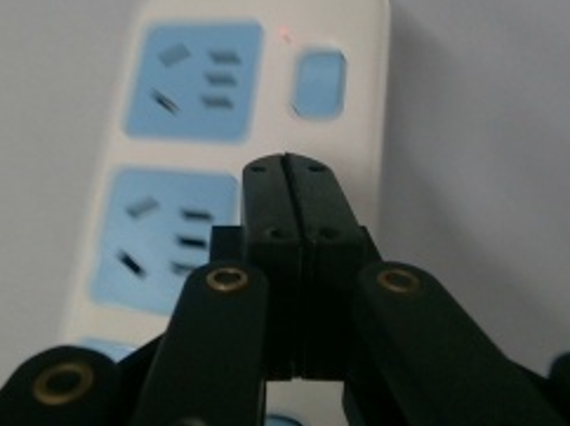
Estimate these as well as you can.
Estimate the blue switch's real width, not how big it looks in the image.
1.2 centimetres.

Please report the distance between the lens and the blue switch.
12.4 centimetres.

